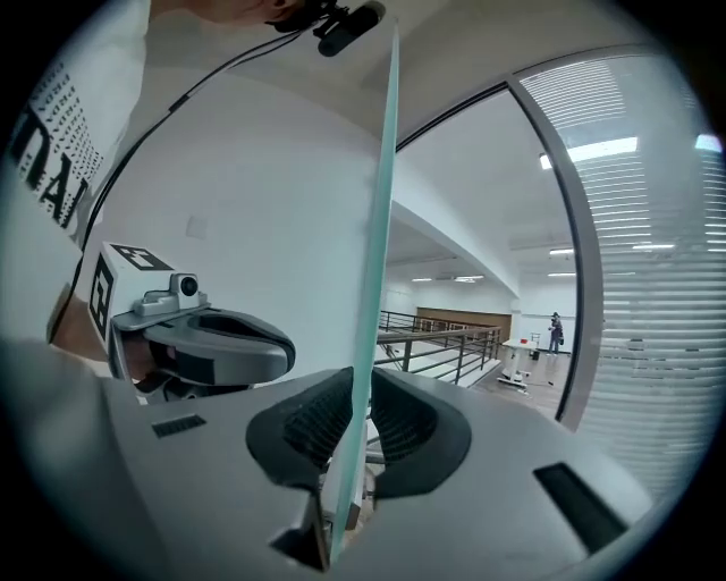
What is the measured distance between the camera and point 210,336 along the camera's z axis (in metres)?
0.090

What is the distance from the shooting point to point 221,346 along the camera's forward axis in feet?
0.281

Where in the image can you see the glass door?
[380, 204]

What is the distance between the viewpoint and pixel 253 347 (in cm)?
9.7
